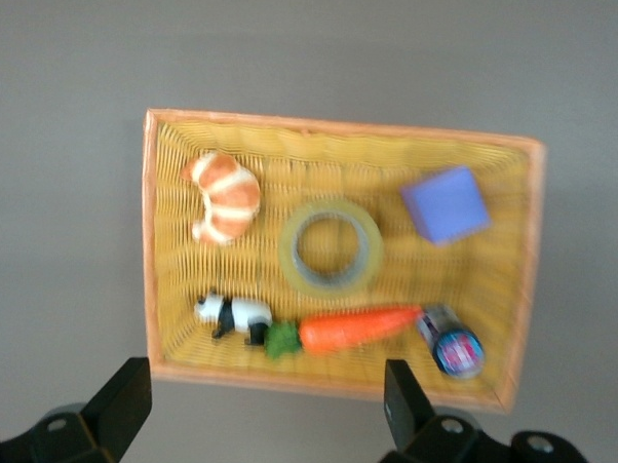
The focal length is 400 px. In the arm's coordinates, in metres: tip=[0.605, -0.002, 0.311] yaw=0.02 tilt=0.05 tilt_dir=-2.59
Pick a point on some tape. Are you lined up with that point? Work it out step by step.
Tape: pixel (286, 249)
Spot straight below the gripper: (293, 262)
Offset right in the image ~ -0.007 m
Offset up in the image ~ 0.013 m
Image right, in the arm's axes = (cos(yaw), sin(yaw)) = (cos(0.02), sin(0.02)) = (1.000, 0.020)
Image up, in the arm's axes = (-sin(yaw), cos(yaw)) = (-0.020, 1.000)
Move = offset right * image right + offset up * image up = -0.007 * (1.000, 0.020) + 0.013 * (-0.020, 1.000) = (-0.007, 0.013) m
New position = tip + move = (0.605, -0.002) + (-0.007, 0.013) = (0.598, 0.011) m
Length of the move = sqrt((-0.007)**2 + 0.013**2) = 0.015 m
Lined up (within 0.02 m)? 0.015 < 0.02, so yes
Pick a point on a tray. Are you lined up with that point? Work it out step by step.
Tray: pixel (340, 128)
Spot straight below the gripper: (293, 262)
Offset right in the image ~ 0.049 m
Offset up in the image ~ 0.136 m
Image right, in the arm's axes = (cos(yaw), sin(yaw)) = (cos(0.02), sin(0.02)) = (1.000, 0.020)
Image up, in the arm's axes = (-sin(yaw), cos(yaw)) = (-0.020, 1.000)
Move = offset right * image right + offset up * image up = 0.049 * (1.000, 0.020) + 0.136 * (-0.020, 1.000) = (0.046, 0.137) m
New position = tip + move = (0.605, -0.002) + (0.046, 0.137) = (0.651, 0.135) m
Length of the move = sqrt(0.046**2 + 0.137**2) = 0.145 m
Lined up (within 0.02 m)? 0.145 >= 0.02, so no
